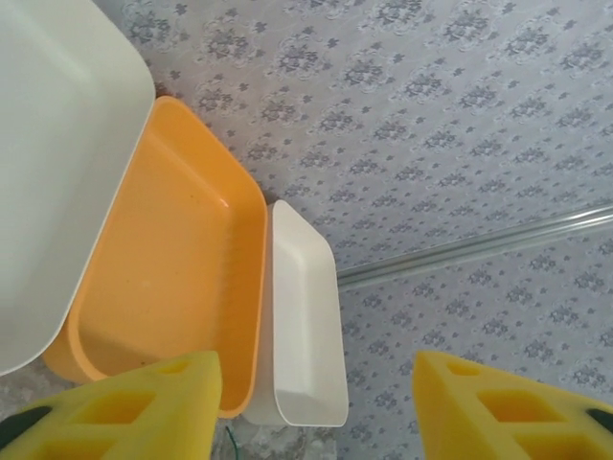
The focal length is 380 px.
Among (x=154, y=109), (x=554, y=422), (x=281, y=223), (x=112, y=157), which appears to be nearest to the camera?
(x=554, y=422)

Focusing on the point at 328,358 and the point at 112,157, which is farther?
the point at 328,358

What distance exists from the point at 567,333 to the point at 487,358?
158 millimetres

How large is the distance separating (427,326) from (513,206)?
32.1 cm

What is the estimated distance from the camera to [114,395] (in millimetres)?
71

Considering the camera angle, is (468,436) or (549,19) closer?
(468,436)

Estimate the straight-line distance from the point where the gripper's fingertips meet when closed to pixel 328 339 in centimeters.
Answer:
68.0

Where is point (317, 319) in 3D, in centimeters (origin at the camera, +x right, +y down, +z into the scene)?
(1.3, 18.4, 77.8)

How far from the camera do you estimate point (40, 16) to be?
1.262 ft

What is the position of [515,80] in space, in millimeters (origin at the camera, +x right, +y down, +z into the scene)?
(280, -205, 509)

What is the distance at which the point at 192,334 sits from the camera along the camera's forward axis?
0.482m

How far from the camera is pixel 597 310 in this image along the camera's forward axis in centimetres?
72.3

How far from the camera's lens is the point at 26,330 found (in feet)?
0.886

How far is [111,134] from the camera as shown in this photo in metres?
0.413

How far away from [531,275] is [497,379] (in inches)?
33.68

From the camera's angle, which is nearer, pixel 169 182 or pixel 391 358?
pixel 169 182

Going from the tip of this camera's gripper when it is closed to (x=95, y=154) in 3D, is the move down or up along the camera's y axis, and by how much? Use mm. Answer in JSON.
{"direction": "up", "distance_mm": 116}

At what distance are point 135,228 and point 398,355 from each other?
2.126 ft

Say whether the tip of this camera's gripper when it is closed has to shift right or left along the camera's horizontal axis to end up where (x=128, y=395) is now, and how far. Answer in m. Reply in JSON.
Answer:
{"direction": "left", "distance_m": 0.036}

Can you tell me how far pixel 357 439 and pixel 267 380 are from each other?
44.1 cm

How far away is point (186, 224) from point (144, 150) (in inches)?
4.42

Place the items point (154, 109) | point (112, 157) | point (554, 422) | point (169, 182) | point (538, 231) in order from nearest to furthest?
point (554, 422), point (112, 157), point (154, 109), point (169, 182), point (538, 231)

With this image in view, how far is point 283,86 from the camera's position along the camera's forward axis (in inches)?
19.69

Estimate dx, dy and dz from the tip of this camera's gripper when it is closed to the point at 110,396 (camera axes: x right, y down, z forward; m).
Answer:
(-0.039, -0.004, -0.022)

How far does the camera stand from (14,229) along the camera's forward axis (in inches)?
12.76

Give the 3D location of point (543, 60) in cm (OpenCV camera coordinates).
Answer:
(30.3, -22.1, 48.5)

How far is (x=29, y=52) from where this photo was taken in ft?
1.260
